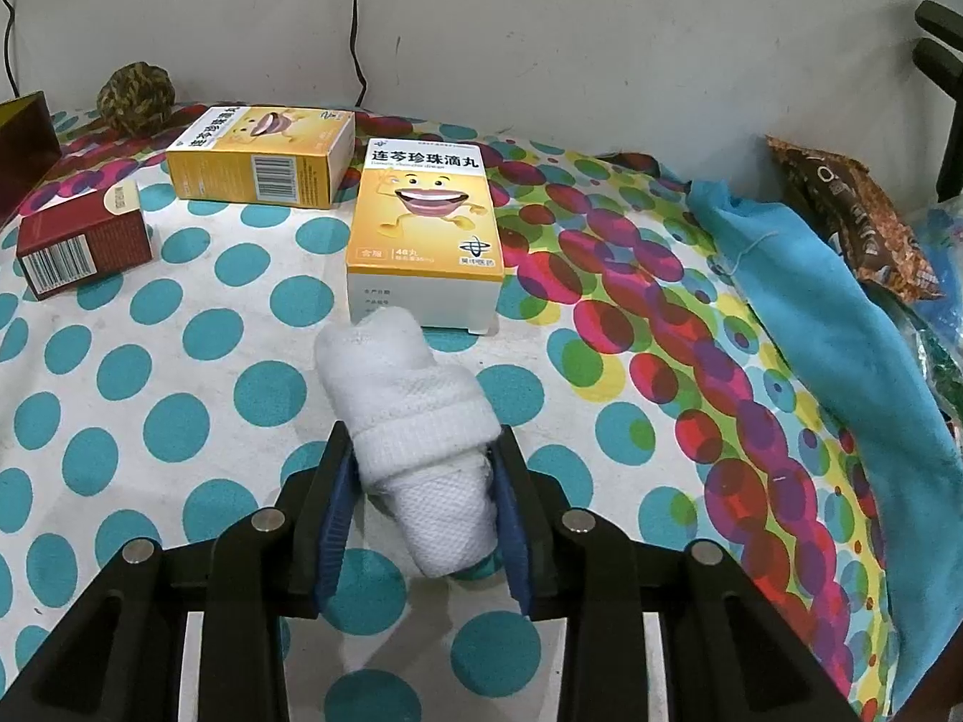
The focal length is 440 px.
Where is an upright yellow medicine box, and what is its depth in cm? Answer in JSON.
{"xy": [423, 225], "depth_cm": 14.9}
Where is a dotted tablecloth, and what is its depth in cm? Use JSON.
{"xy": [135, 412], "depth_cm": 12.4}
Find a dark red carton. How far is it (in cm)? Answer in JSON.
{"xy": [82, 247], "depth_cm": 14.0}
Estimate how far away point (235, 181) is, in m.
0.19
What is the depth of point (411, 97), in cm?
26.3
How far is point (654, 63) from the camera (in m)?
0.21
